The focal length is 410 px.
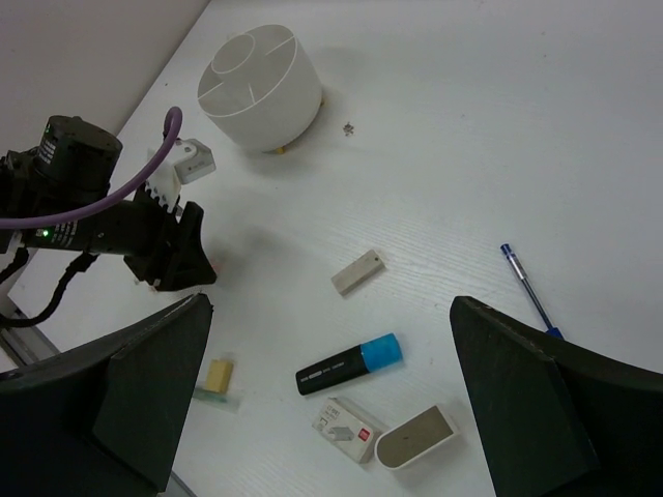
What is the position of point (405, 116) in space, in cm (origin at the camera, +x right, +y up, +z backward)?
(9.2, 15.5, -48.5)

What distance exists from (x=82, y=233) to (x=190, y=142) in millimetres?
131

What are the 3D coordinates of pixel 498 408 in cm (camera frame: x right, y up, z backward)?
(4.5, -4.2, -10.6)

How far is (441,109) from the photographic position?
46.8 centimetres

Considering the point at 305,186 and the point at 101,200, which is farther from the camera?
the point at 305,186

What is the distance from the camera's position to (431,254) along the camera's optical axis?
0.399 meters

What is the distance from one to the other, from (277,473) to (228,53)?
1.563ft

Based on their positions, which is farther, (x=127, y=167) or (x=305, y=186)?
(x=127, y=167)

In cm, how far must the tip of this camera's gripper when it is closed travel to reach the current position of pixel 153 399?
6.6

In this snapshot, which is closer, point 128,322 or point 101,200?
point 101,200

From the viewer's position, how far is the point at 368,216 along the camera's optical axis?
0.448 meters

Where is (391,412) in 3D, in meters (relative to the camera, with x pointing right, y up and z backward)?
(0.055, -0.144, -0.354)

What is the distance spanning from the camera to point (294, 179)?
520mm

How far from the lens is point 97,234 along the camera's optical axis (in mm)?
367

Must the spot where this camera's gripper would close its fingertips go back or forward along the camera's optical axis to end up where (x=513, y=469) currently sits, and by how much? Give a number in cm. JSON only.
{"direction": "back", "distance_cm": 5.1}

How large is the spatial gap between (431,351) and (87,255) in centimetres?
34.2

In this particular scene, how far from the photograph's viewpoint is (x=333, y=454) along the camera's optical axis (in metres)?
0.359

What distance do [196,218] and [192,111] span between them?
1.133 ft

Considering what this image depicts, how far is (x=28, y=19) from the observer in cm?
61.8

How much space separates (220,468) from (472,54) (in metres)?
0.534

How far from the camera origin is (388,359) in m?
0.361

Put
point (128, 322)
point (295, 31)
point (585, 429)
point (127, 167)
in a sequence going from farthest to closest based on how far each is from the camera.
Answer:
point (127, 167) → point (295, 31) → point (128, 322) → point (585, 429)

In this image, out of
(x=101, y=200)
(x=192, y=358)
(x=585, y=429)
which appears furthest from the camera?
(x=101, y=200)

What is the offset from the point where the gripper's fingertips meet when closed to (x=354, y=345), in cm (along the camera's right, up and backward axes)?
(2.6, -7.4, -24.4)

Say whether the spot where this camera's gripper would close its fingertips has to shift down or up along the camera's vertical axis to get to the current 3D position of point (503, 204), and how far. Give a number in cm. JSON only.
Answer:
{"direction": "up", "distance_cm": 6.1}

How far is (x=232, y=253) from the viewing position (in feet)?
1.679

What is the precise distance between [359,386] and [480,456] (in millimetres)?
113
